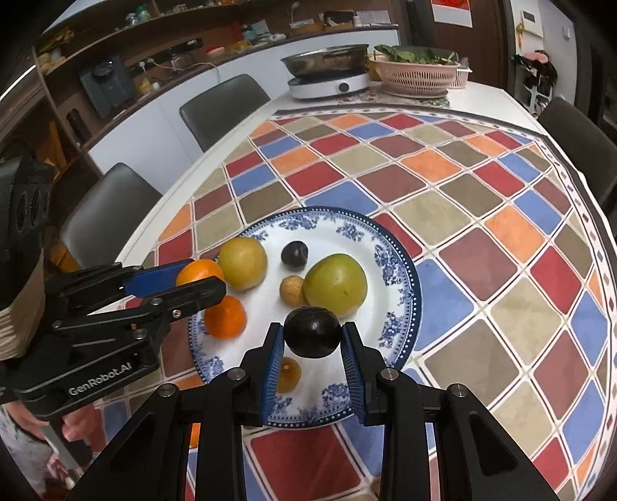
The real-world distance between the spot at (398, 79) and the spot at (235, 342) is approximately 619mm.
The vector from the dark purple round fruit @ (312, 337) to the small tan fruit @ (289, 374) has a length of 68mm.
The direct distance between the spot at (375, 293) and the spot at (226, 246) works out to 141mm.
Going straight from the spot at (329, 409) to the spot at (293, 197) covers 251mm.
